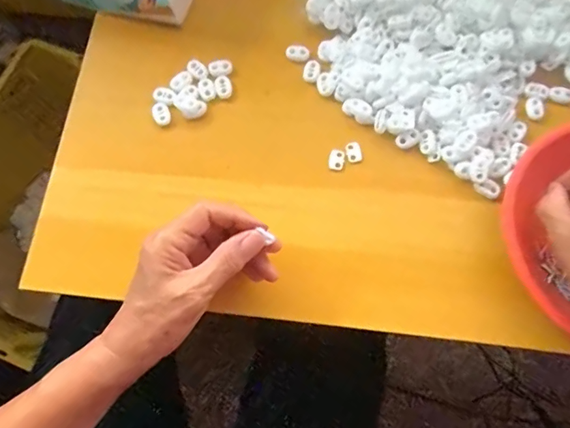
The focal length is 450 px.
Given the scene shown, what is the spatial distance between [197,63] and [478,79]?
25.7 cm

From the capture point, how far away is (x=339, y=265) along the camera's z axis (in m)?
0.398

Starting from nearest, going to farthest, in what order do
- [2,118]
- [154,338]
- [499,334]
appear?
[154,338] → [499,334] → [2,118]

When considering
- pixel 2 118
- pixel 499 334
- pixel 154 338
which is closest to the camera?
pixel 154 338

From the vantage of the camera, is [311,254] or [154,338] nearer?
[154,338]

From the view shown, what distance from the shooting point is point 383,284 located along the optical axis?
39.4 cm

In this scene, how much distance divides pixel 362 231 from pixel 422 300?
0.078 metres

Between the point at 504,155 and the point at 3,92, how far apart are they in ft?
2.548

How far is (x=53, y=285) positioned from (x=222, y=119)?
204 millimetres

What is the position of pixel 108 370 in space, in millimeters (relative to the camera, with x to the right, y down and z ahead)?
(-118, 105, 301)

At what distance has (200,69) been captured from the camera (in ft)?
1.388

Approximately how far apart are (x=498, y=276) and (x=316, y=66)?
24.7cm

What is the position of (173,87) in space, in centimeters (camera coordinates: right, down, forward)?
(-10.3, -11.7, 41.5)

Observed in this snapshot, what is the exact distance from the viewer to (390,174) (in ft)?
1.317

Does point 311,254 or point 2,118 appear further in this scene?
point 2,118

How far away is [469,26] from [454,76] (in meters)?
0.056

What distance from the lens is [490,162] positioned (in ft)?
1.276

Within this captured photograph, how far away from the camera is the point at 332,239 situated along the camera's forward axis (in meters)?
0.399

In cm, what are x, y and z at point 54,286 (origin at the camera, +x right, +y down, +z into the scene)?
(-19.4, 6.1, 37.8)

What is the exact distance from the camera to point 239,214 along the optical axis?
321 millimetres

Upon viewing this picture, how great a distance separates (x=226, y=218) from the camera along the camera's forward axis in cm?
31.8

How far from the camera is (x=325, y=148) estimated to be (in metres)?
0.403

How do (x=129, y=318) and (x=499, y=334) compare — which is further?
(x=499, y=334)
